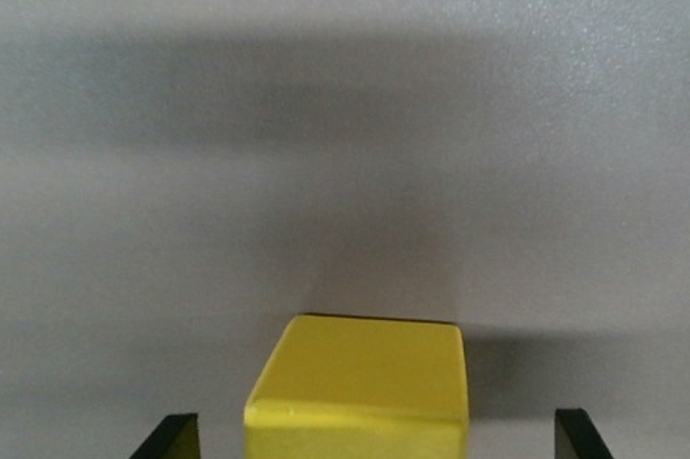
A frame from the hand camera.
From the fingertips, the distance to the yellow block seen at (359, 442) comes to 35 millimeters.
